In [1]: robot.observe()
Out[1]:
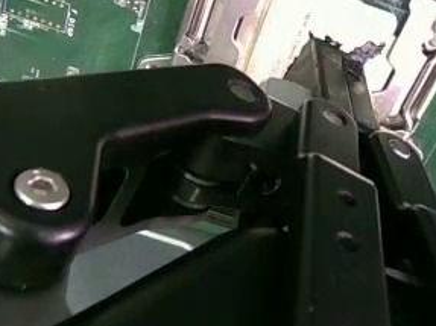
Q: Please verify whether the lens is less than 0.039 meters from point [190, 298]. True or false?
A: false
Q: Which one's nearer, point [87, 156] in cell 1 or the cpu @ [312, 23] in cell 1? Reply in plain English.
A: Point [87, 156] in cell 1 is closer to the camera.
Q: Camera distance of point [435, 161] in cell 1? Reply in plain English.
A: Estimated at 0.208 meters.
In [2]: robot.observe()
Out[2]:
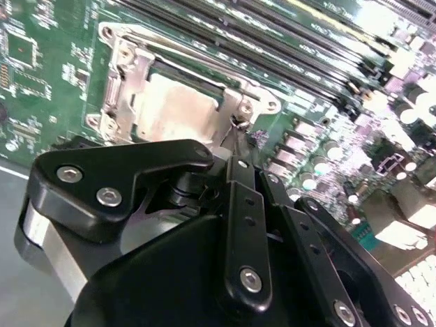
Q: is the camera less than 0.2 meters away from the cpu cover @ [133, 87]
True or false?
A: true
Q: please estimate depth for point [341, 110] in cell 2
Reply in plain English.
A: 0.138 meters.
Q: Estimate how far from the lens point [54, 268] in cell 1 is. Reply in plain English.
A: Depth: 0.076 meters.
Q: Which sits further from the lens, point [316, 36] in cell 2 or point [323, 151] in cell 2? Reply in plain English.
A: I think point [323, 151] in cell 2.
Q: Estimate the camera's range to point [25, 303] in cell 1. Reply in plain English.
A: Point [25, 303] in cell 1 sits about 0.075 meters away.
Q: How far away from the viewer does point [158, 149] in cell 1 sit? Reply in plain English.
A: Roughly 0.100 meters from the viewpoint.
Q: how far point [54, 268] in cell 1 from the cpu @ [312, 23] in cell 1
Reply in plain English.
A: roughly 0.125 meters
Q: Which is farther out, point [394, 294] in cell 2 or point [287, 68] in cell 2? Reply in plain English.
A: Point [287, 68] in cell 2, it's more distant.
